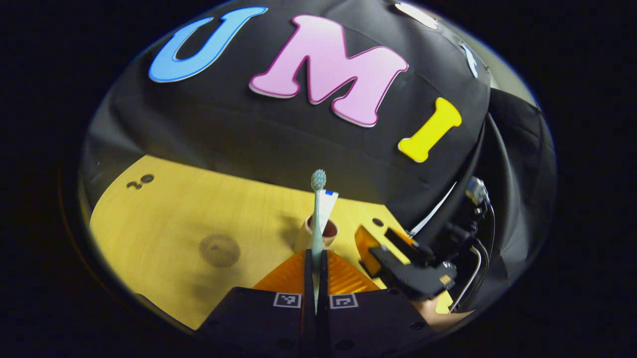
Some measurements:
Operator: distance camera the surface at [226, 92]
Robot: 288 mm
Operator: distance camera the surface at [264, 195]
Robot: 502 mm
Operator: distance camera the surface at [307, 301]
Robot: 61 mm
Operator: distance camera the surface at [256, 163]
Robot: 479 mm
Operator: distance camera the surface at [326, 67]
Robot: 295 mm
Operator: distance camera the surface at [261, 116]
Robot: 367 mm
